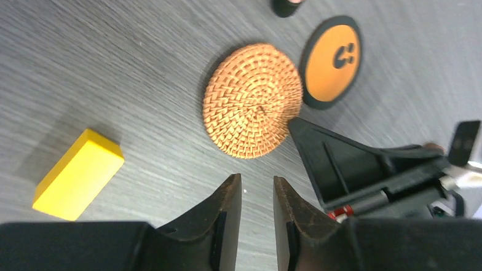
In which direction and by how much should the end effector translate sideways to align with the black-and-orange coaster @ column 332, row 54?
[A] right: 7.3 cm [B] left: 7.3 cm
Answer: A
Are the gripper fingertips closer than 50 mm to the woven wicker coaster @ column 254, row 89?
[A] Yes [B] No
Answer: B
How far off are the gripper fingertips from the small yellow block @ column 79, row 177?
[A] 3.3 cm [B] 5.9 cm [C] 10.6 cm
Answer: C
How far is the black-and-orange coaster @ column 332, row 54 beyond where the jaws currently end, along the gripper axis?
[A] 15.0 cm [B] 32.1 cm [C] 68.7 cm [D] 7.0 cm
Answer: A
